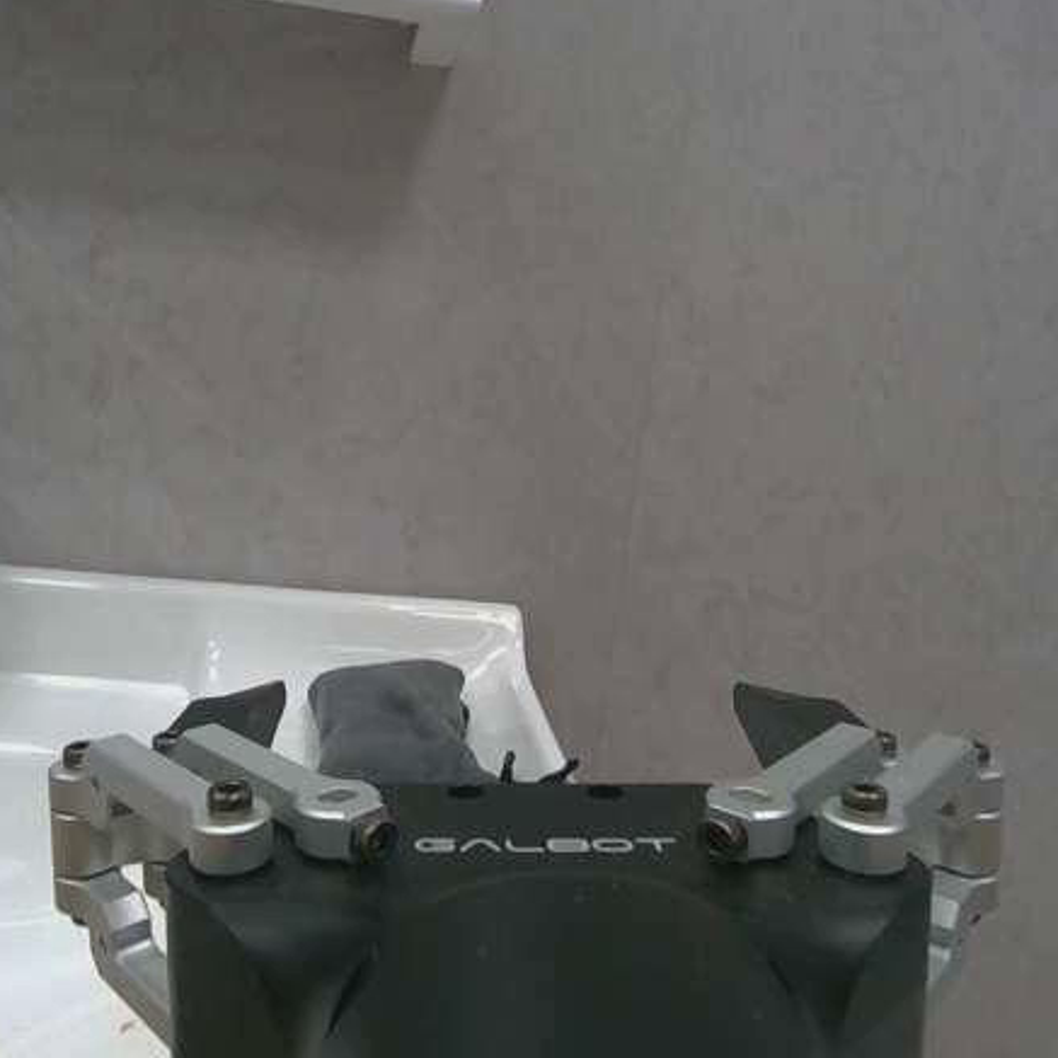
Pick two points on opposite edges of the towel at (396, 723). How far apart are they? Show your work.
Physical size ≈ 9.0 cm
Opposite edges: (313, 726), (468, 721)
Size in pixels = √((468 − 313)² + (726 − 721)²) = 155 px
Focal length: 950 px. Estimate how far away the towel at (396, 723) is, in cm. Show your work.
Depth = focal length × physical size ÷ size in pixels = 950 × 9.0 ÷ 155 = 55.2 cm
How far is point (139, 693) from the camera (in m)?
0.632
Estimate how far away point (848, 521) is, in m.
0.721
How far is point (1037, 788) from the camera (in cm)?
78.4
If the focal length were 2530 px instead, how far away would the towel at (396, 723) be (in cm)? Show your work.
Depth = focal length × physical size ÷ size in pixels = 2530 × 9.0 ÷ 155 = 146.9 cm
